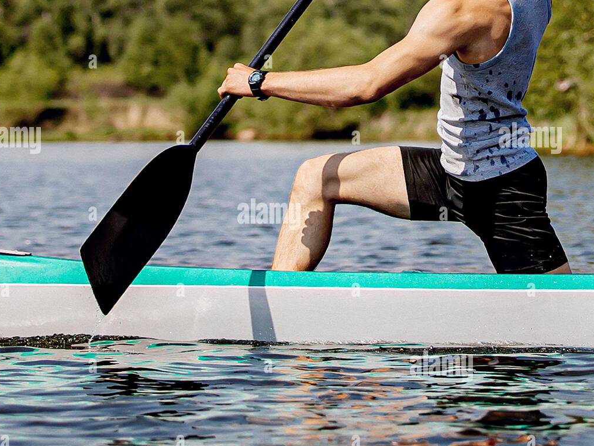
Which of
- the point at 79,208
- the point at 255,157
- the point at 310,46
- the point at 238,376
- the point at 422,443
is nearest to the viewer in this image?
the point at 422,443

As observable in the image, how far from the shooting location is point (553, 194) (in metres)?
18.8

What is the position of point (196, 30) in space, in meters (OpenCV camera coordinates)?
(-7.69, -14.63, 79.47)

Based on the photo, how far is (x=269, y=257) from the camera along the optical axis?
11304mm

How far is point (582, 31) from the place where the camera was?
3375cm

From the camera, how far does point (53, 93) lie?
75.8m

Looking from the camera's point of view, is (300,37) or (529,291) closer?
(529,291)

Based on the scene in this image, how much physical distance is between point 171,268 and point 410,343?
1379 millimetres

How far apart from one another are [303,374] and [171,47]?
240 ft

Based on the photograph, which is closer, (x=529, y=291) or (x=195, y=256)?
(x=529, y=291)

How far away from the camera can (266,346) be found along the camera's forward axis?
18.8ft

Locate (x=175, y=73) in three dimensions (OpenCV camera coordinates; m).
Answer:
(-8.77, -10.74, 74.93)

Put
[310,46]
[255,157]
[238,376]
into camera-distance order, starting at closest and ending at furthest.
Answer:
[238,376] → [255,157] → [310,46]

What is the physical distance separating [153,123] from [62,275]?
58.0 metres

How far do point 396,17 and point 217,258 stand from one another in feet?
218

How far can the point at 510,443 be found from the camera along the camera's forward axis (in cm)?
417

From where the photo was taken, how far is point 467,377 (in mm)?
5242

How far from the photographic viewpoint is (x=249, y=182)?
75.3 feet

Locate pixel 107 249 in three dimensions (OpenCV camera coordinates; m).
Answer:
(-1.04, 0.14, 5.66)

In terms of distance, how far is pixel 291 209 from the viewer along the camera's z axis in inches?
216

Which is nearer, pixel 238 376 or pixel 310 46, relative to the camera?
pixel 238 376

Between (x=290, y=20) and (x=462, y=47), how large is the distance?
137cm

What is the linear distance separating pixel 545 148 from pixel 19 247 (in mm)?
24980
